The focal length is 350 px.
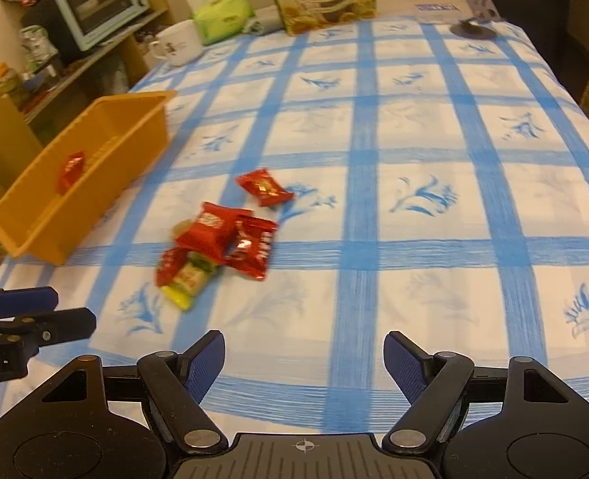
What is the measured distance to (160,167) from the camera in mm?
399

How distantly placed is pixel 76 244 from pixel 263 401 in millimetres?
291

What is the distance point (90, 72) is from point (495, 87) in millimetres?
1492

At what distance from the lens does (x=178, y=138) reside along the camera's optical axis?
0.434m

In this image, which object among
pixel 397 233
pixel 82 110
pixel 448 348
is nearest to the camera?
pixel 448 348

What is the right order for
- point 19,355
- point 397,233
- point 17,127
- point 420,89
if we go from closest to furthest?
1. point 19,355
2. point 397,233
3. point 420,89
4. point 17,127

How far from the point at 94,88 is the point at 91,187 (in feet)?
4.188

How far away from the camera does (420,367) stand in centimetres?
9.3

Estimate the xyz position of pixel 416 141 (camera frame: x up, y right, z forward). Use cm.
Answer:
(9.7, 11.8, 32.0)

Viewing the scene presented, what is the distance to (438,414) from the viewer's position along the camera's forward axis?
61mm

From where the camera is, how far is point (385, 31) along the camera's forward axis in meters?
0.528

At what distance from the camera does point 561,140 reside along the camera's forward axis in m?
0.278

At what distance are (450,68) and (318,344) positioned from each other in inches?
15.88

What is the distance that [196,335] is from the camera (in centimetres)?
24.3

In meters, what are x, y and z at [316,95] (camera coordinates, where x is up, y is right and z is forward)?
(0.182, 0.027, 0.417)

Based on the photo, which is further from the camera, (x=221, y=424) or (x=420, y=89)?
(x=420, y=89)

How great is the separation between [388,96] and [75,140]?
457 mm

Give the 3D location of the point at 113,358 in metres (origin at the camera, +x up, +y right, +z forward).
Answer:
(-0.095, -0.148, 0.247)

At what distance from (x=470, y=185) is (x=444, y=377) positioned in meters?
0.238

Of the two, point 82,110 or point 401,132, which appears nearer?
point 401,132

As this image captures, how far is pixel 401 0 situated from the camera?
653 mm

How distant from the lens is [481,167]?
280mm

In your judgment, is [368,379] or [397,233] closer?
[368,379]
